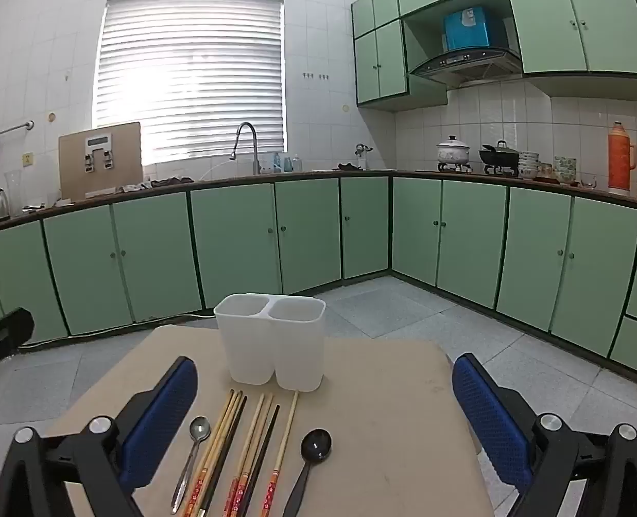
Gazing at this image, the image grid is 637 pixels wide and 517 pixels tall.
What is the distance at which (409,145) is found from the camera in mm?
2669

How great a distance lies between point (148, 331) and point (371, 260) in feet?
5.15

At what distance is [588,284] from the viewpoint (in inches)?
40.84

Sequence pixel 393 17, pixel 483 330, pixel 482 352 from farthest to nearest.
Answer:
pixel 393 17 > pixel 483 330 > pixel 482 352

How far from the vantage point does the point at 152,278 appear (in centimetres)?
156.6

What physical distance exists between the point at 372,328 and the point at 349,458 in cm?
134.2

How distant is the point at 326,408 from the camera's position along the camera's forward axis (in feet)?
1.28

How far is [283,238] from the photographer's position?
1.87 meters

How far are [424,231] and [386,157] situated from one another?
1.12 m

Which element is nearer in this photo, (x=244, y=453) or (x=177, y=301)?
(x=244, y=453)

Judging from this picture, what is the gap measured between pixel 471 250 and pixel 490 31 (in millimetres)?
1475

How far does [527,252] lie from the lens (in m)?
1.33

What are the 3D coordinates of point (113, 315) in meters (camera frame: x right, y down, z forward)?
(-1.159, 0.313, 1.490)

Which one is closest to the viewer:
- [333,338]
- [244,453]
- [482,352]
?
[244,453]

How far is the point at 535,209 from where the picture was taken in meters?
1.25

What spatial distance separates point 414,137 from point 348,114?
62.3 centimetres

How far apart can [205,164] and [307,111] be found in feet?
2.99

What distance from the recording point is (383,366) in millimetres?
478

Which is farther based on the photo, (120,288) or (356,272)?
(356,272)

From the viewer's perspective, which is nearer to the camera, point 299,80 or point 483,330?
point 483,330

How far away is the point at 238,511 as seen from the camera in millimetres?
229

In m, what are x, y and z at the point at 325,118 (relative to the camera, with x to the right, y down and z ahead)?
(0.051, -1.156, 2.434)

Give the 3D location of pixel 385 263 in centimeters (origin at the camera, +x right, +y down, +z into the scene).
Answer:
(50.3, 3.4, 234.6)
